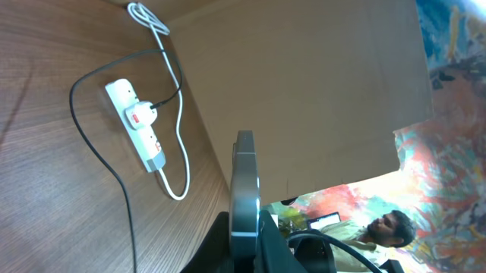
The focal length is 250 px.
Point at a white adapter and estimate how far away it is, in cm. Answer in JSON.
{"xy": [137, 114], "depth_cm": 47.5}
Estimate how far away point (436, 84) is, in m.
2.01
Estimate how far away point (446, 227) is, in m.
2.37
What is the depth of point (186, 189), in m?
0.66
